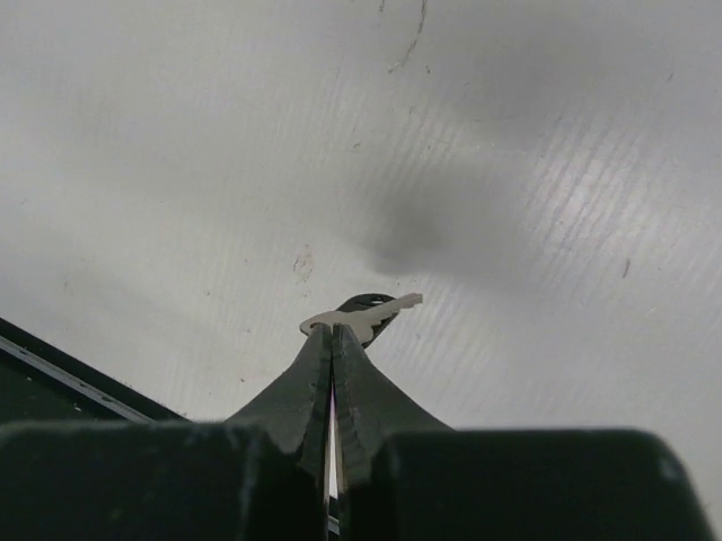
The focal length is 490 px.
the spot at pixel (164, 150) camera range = 22.8 centimetres
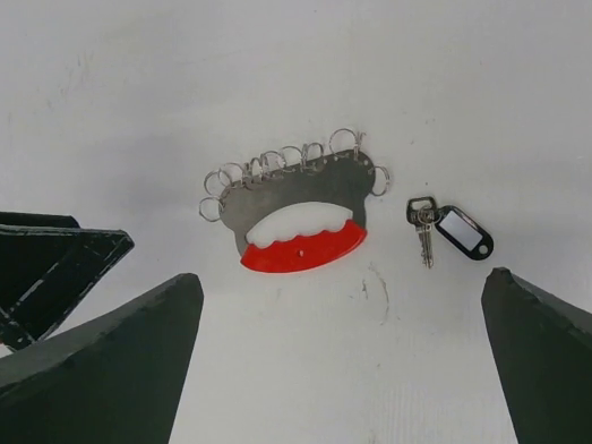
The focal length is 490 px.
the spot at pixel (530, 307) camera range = 10.8 centimetres
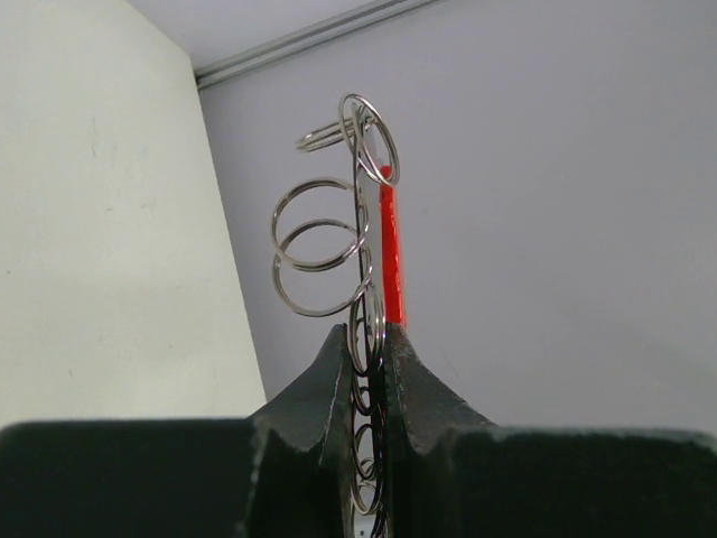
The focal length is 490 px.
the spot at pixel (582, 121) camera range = 74.7 centimetres
